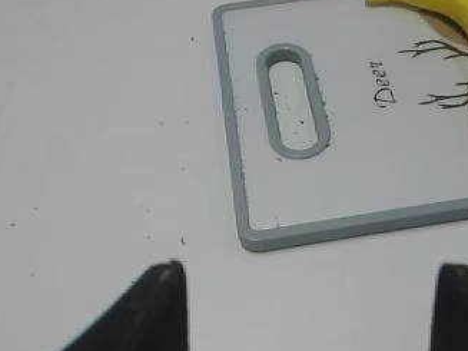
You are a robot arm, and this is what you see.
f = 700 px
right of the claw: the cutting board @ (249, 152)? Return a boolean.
False
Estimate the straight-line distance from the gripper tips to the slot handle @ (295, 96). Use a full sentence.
Distance from the claw tips to the slot handle @ (295, 96) is estimated at 38.5 cm.
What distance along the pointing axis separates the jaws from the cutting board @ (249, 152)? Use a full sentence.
The approach-axis offset between the TCP and the cutting board @ (249, 152) is 33.1 cm.
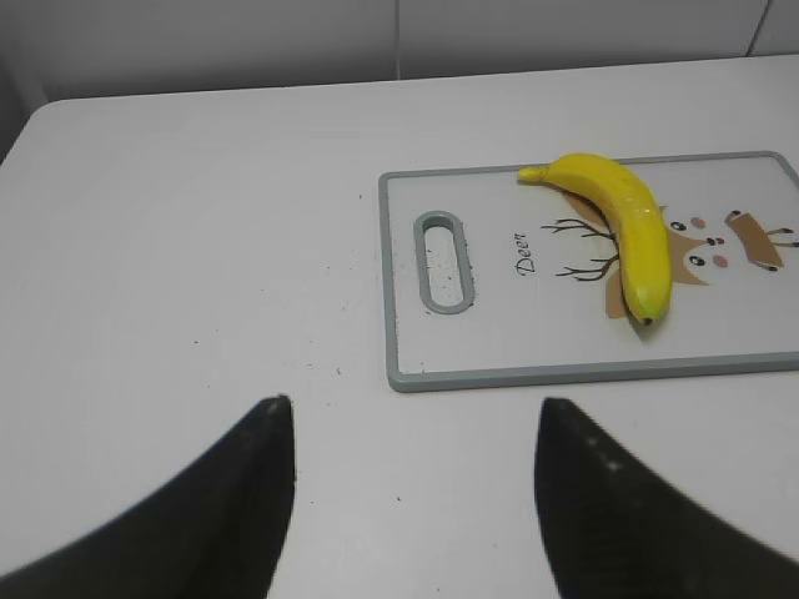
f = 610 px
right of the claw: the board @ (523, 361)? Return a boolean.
True
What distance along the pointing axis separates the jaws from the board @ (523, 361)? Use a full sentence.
The approach-axis offset between the TCP and the board @ (523, 361) is 28.0 cm.
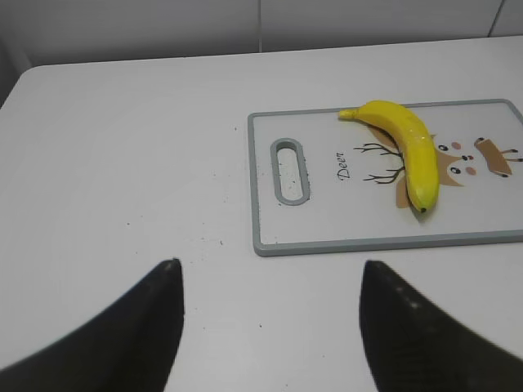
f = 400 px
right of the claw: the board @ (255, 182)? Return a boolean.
False
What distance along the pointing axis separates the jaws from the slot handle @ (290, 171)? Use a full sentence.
The approach-axis offset between the TCP and the slot handle @ (290, 171) is 37.0 cm.
